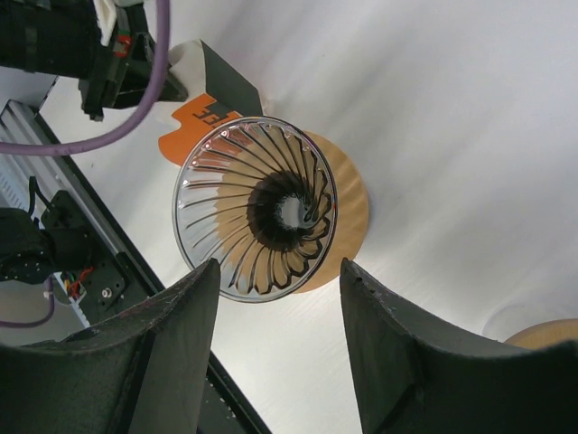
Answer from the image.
Is the pointing axis of your fingers within 4 centimetres of the round wooden disc near (352, 193)?
Answer: No.
